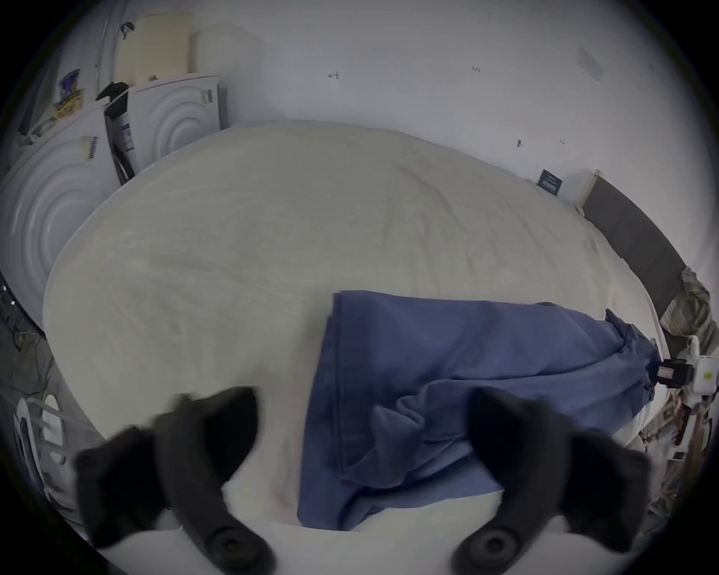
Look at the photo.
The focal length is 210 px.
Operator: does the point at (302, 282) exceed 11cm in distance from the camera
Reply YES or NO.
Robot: YES.
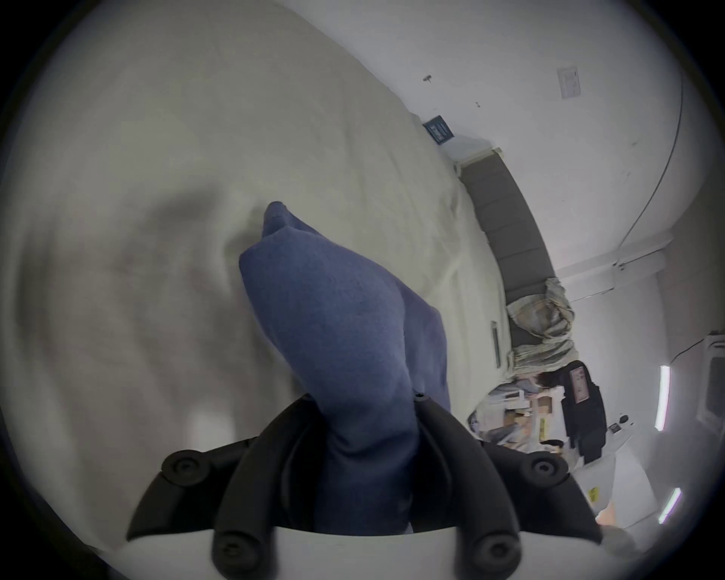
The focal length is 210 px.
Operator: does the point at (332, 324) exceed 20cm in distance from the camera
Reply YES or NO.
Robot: NO.
